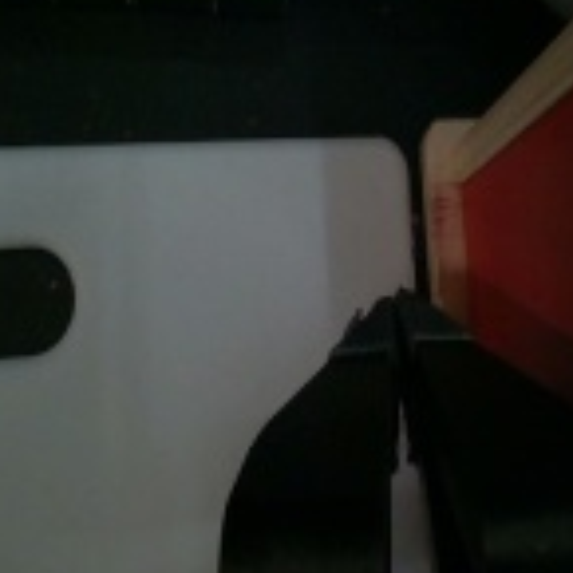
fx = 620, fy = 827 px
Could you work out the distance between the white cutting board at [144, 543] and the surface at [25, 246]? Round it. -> 7 centimetres
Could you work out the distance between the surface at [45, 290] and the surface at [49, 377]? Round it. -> 2 centimetres
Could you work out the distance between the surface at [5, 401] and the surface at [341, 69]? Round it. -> 12 centimetres
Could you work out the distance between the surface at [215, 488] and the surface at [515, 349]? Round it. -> 9 centimetres
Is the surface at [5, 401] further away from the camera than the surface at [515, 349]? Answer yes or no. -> yes
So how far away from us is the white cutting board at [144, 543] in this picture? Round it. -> 18 centimetres
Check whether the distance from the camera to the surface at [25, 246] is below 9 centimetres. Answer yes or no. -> no
